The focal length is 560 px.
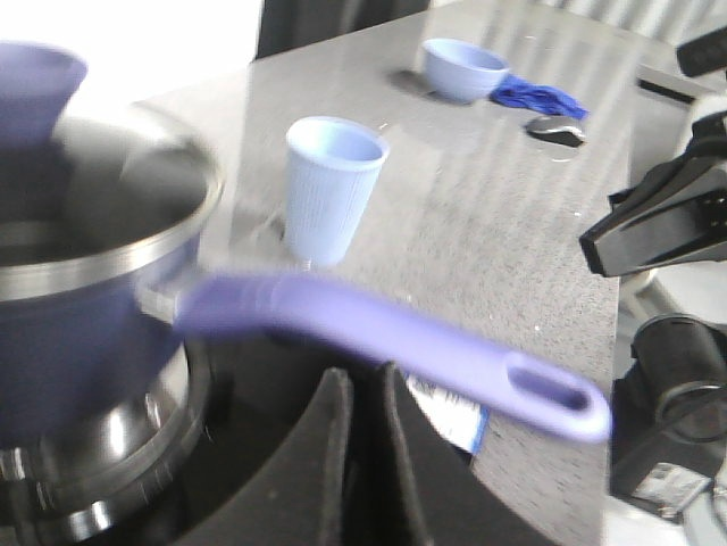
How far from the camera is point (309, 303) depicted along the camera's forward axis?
20.8cm

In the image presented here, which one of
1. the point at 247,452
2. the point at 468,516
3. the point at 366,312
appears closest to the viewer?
the point at 468,516

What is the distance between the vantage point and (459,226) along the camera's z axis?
2.001 feet

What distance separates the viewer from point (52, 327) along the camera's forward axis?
0.202 m

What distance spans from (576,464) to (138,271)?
313 millimetres

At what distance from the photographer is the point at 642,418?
0.437 meters

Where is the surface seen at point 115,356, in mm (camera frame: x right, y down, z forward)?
(-104, 45, 233)

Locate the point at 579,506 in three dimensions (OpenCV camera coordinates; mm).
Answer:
(135, 162, 351)

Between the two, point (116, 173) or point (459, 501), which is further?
point (116, 173)

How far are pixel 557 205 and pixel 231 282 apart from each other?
57.2cm

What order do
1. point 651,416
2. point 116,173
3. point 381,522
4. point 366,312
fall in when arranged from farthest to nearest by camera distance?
point 651,416 → point 116,173 → point 366,312 → point 381,522

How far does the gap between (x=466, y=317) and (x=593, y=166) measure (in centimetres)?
49.2

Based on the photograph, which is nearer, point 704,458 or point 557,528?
point 557,528

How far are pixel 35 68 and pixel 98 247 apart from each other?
0.081 metres

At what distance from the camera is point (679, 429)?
422 millimetres

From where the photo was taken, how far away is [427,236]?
580 mm

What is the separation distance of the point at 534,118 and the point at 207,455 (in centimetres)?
79.7

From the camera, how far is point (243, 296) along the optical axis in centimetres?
21.7

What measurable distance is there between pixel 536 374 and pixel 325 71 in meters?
0.827

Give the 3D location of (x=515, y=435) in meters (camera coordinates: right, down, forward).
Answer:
(0.104, 0.129, 0.385)

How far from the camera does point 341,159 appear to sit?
492 mm

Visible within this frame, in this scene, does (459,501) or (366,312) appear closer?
(459,501)

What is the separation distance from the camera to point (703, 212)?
27.9 centimetres
